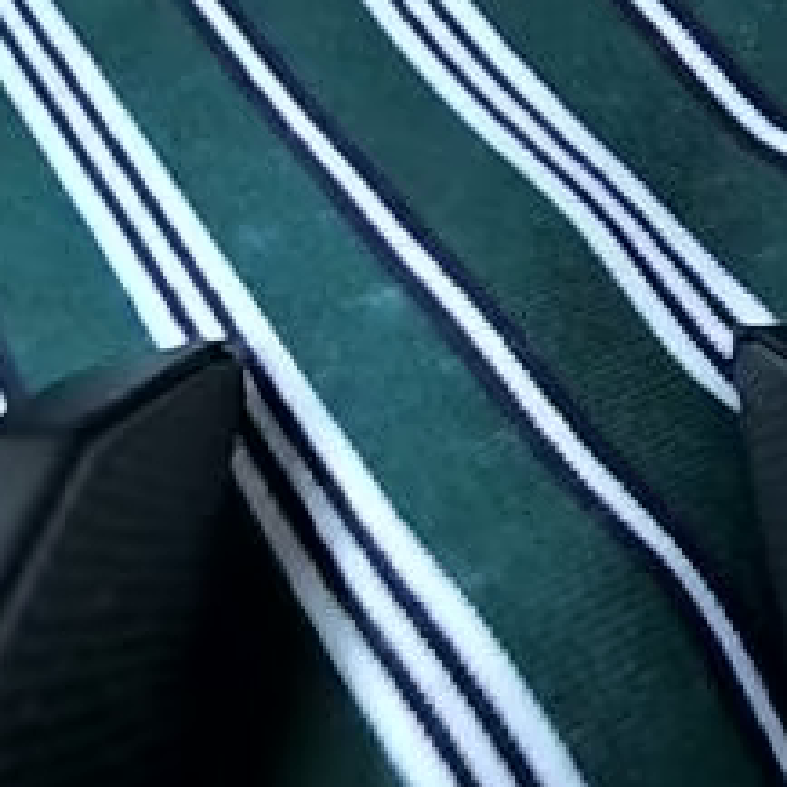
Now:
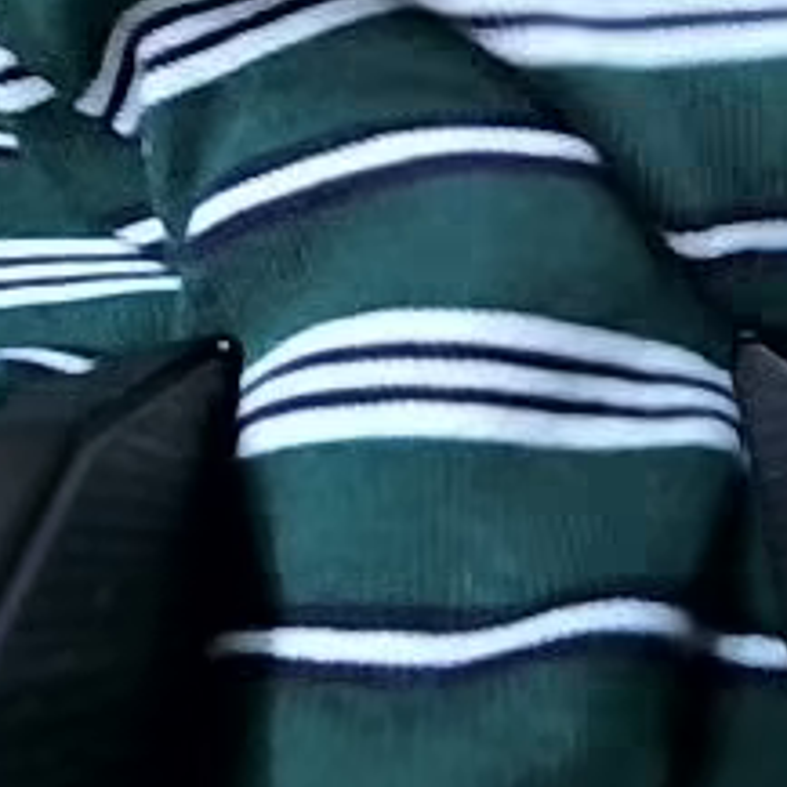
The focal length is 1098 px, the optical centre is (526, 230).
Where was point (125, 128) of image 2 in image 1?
moved
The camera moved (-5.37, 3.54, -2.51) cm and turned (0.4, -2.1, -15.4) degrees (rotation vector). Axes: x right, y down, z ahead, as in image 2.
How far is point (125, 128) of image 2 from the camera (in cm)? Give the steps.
In image 1: it moved, so can't triangulate
Depth ≈ 10.3 cm
